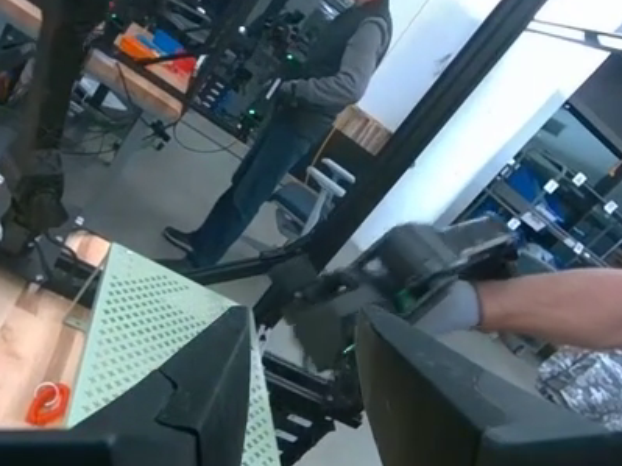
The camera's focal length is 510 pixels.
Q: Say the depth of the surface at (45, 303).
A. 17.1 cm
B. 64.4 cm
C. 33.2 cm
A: B. 64.4 cm
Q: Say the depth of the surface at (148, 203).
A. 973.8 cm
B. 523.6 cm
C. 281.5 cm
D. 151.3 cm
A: C. 281.5 cm
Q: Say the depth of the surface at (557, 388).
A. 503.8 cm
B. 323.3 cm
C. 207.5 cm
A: B. 323.3 cm
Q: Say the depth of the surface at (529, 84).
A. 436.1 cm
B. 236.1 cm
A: A. 436.1 cm
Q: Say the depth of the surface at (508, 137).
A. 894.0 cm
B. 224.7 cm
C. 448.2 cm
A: C. 448.2 cm
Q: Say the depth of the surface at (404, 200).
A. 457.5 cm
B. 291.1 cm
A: A. 457.5 cm
